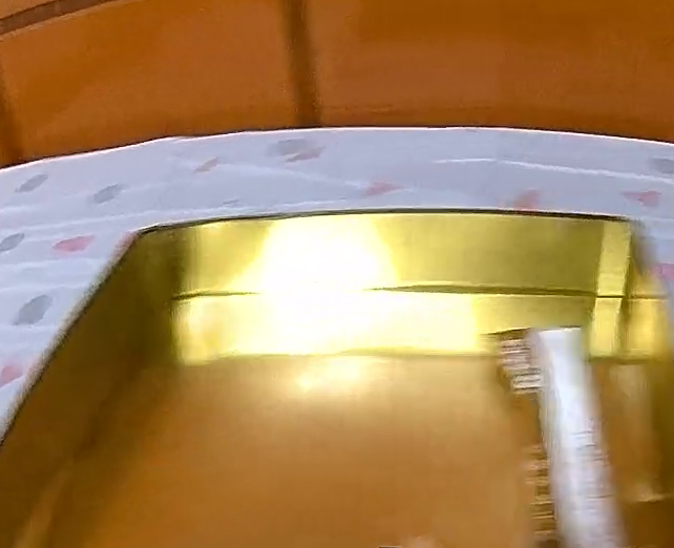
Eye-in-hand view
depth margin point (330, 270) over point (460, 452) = 9.3 cm
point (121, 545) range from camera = 24.8 cm
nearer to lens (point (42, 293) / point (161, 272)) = point (161, 272)
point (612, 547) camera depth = 19.7 cm
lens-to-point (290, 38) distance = 54.6 cm
